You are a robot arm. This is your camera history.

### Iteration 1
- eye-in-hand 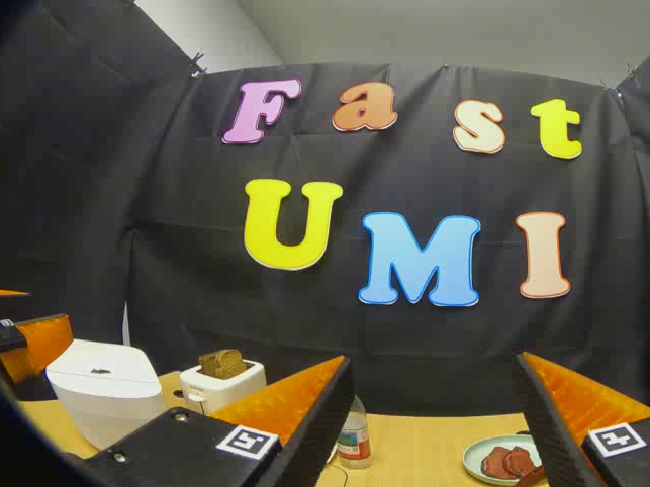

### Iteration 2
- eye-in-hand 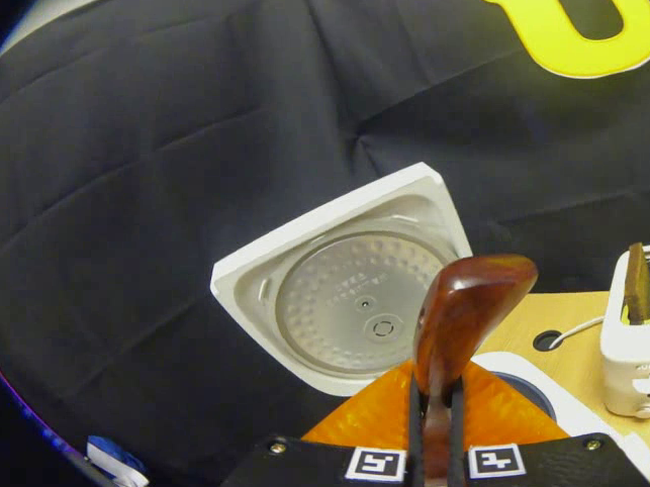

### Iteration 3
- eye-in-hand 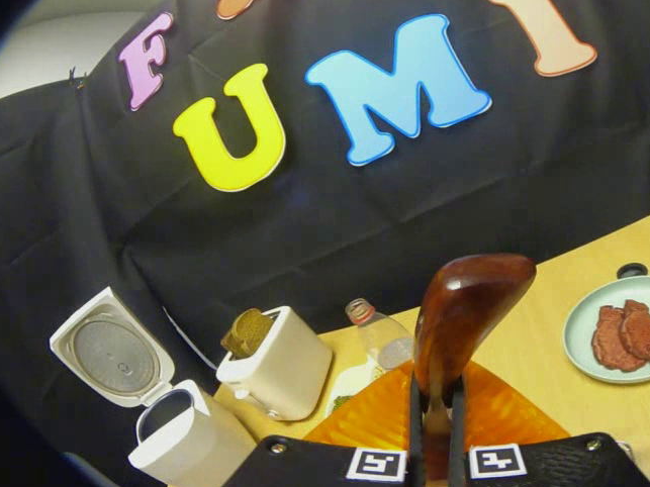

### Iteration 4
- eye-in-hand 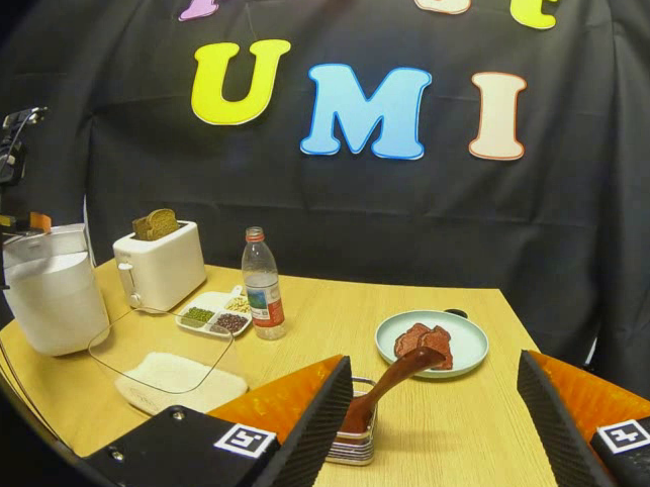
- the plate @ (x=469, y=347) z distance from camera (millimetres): 490
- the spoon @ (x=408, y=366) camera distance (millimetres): 274
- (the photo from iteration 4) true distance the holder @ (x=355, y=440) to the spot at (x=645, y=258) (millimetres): 755
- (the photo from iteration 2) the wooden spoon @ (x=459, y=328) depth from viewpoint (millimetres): 85
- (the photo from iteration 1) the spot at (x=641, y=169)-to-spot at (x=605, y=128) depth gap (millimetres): 160
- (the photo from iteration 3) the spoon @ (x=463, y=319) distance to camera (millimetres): 79
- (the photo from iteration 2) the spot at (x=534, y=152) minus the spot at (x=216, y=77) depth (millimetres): -313
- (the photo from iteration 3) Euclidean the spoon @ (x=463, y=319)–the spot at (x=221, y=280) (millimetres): 996
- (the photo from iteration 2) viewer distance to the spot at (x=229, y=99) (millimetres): 894
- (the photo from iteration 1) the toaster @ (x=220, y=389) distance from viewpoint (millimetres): 564
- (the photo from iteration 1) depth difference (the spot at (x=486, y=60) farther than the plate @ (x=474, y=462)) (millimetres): 1524
